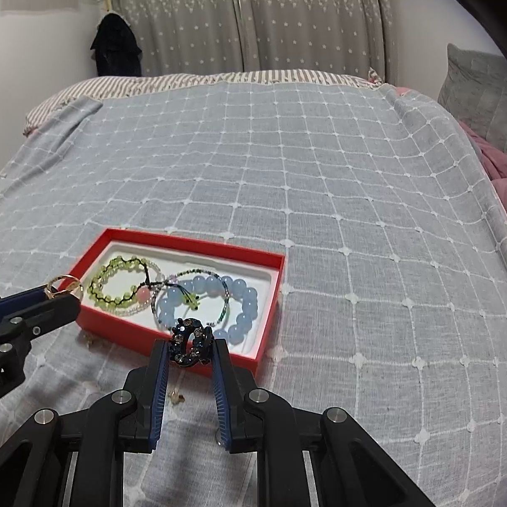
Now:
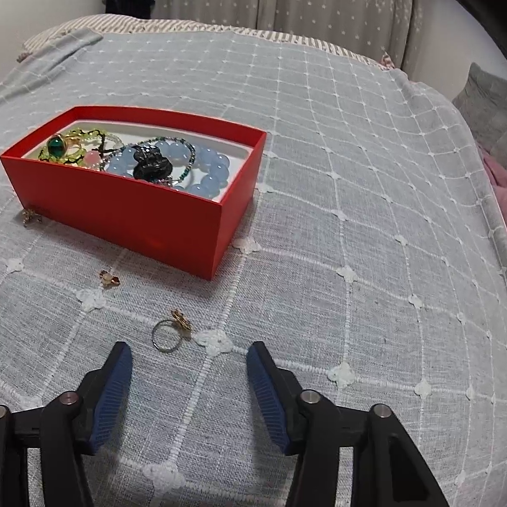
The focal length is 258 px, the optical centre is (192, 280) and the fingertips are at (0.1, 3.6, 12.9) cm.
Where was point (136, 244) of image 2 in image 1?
[192, 369]
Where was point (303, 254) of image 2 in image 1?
[321, 353]
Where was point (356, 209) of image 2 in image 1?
[367, 285]
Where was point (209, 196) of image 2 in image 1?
[245, 343]
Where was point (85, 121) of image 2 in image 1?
[120, 243]
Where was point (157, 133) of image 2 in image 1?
[190, 261]
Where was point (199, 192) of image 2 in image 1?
[237, 336]
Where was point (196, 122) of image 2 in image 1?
[223, 249]
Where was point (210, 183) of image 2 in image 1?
[244, 322]
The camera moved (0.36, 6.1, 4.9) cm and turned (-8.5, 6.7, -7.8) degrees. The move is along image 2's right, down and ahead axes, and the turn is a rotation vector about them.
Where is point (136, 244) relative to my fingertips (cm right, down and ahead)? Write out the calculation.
Match in image 1: (192, 369)
Lens distortion: small
Corrected for the turn = (192, 369) rotated by (8.5, -6.7, 7.8) degrees = (153, 326)
Parallax in y = 326 - 244 = 82 px
Pixels from centre = 326 - 280 = 46 px
Depth = (focal length · move down - pixels from centre · move ahead) / parallax = (258 · 6.1 - 46 · 4.9) / 82 = (1573.8 - 225.4) / 82 = 1348.4 / 82 = 16.4 cm
Right of the camera = (x - centre x) · depth / focal length = (136 - 192) · 16.4 / 258 = -3.6 cm
Down from the camera = (y - centre y) · depth / focal length = (244 - 280) · 16.4 / 258 = -2.3 cm
From the fingertips = (right, down, depth) - fingertips = (-3.6, -2.3, 16.4) - (0.1, 3.6, 12.9) = (-3.7, -5.9, 3.5) cm
Would the fingertips close on that exact spot? no
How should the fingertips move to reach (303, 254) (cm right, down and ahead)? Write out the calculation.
Match in image 1: (321, 353)
Lens distortion: too large to triangulate
Depth ≈ 16.4 cm
Right of the camera ≈ 7.6 cm
Down from the camera ≈ -1.8 cm
From the fingertips = (right, down, depth) - fingertips = (7.6, -1.8, 16.4) - (0.1, 3.6, 12.9) = (7.5, -5.4, 3.5) cm
Would the fingertips close on that exact spot? no
